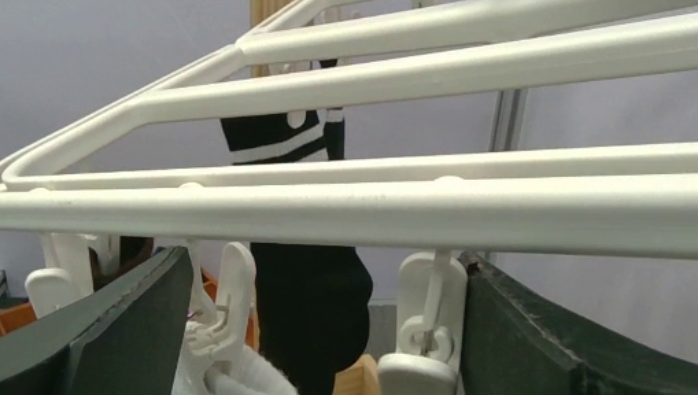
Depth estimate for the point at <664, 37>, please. about 16 cm
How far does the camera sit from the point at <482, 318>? about 12 cm
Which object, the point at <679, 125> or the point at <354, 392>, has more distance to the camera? the point at <354, 392>
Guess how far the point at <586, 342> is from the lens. about 9 cm
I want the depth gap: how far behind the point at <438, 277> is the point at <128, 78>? about 63 cm
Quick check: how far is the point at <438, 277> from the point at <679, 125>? about 51 cm
